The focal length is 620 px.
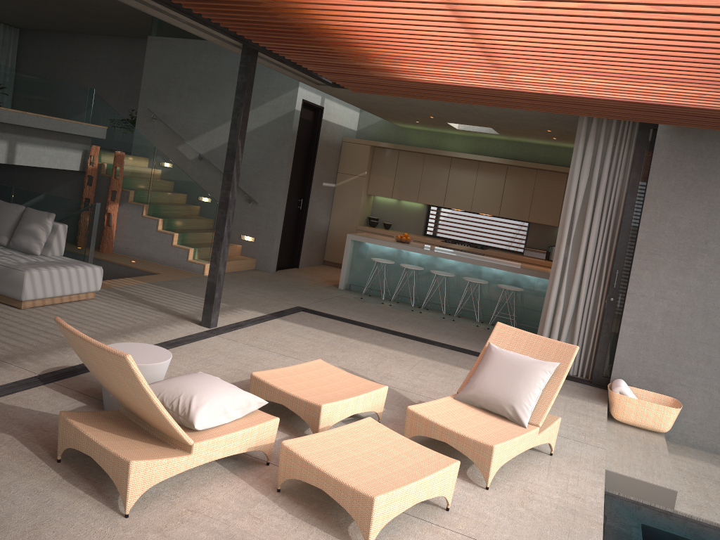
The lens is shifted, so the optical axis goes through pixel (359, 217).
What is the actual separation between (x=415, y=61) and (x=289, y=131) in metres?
5.69

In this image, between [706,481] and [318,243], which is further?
[318,243]

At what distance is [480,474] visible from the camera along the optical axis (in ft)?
13.5

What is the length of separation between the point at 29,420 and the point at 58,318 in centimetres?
105

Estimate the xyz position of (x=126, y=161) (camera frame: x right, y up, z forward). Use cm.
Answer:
(-375, 91, 999)

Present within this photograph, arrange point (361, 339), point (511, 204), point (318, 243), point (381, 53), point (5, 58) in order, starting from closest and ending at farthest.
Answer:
point (381, 53), point (361, 339), point (511, 204), point (318, 243), point (5, 58)

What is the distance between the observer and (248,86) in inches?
250

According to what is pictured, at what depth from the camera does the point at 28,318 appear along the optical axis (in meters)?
5.83

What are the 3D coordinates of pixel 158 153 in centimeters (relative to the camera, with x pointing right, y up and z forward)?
(-316, 101, 976)

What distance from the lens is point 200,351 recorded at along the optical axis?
575 centimetres

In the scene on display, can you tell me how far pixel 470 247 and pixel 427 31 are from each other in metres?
7.77

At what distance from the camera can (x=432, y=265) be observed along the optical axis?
31.5 feet

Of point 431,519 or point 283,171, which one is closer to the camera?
point 431,519

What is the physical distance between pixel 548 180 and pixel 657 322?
4.98 m

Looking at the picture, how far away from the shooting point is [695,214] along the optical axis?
6186 mm

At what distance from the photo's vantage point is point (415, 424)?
4274mm

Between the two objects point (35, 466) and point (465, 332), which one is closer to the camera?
point (35, 466)

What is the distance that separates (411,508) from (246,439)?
1021 millimetres

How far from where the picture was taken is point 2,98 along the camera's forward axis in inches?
336

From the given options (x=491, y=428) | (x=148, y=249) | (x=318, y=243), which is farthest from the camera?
(x=318, y=243)

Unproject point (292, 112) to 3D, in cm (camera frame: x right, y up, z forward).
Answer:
(-112, 176, 1035)

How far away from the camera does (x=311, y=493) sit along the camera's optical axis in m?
3.51

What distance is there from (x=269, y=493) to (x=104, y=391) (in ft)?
4.61
